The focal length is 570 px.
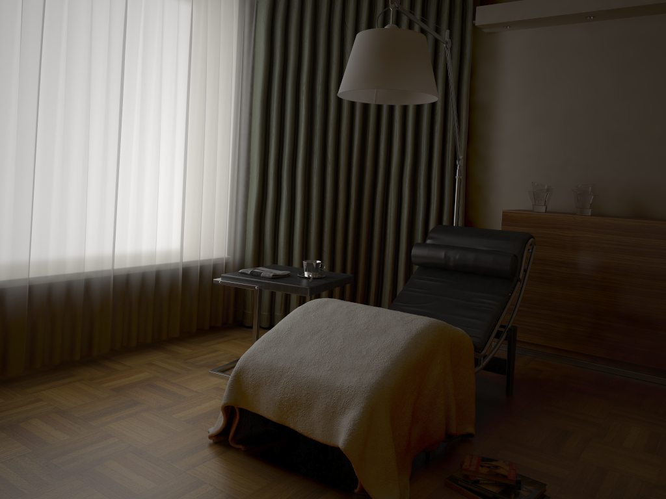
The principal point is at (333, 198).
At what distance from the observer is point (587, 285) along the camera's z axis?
133 inches

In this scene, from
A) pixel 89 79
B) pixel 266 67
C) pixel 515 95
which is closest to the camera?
pixel 89 79

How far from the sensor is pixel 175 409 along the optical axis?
8.16 feet

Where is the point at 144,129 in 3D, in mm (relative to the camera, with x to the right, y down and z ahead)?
(-1050, -381, 3204)

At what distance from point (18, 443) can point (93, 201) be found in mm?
1268

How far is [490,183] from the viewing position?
4.18 metres

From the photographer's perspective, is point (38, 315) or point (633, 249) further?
point (633, 249)

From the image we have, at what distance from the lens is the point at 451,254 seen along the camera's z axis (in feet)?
10.1

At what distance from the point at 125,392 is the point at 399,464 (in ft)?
4.50

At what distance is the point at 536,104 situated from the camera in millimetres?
3996

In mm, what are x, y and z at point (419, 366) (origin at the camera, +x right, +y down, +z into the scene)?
(306, 594, 2026)

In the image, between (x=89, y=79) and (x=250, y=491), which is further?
(x=89, y=79)

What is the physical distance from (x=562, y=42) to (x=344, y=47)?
1.48 meters

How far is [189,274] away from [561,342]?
231 cm

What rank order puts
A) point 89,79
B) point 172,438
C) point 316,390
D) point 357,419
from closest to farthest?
point 357,419, point 316,390, point 172,438, point 89,79

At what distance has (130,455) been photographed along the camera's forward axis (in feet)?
6.77

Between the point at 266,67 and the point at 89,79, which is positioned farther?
the point at 266,67

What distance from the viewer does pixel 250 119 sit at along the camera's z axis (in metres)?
3.90

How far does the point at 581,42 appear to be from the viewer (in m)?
3.83

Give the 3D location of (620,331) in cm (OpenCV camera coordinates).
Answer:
(164, 76, 328)

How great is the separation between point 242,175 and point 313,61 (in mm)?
914

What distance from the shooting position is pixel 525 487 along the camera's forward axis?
6.25ft

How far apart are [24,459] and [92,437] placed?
245 mm
